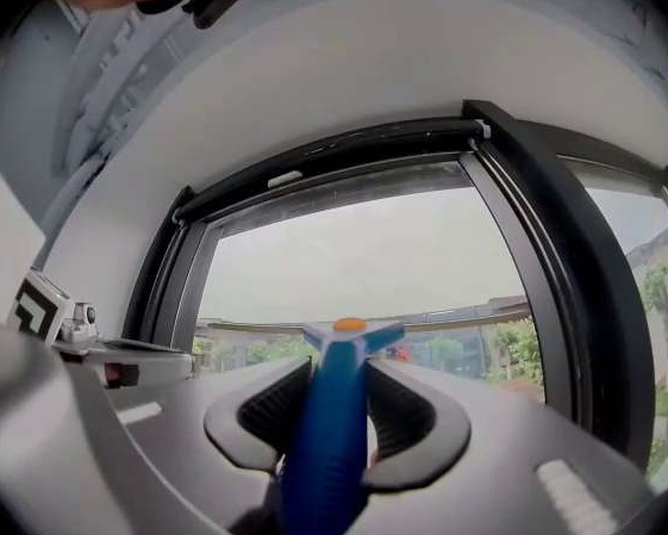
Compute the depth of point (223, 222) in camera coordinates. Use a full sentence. From the viewpoint of this photo, point (223, 222) is 50.5 centimeters away.
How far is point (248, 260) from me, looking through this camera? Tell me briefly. The camera depth at point (248, 260) is 41.9 centimeters.
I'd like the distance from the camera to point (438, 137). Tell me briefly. In camera coordinates, point (438, 137) has a depth of 25.8 centimeters.
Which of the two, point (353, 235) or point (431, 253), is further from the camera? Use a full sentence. Checking point (353, 235) against point (431, 253), the farther from the camera turns out to be point (353, 235).
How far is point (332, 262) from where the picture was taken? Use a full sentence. The distance from the camera to point (332, 262) comes out to 34.4 centimeters.
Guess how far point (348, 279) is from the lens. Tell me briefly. The z-distance from the camera to point (348, 279) is 31.9 centimeters.
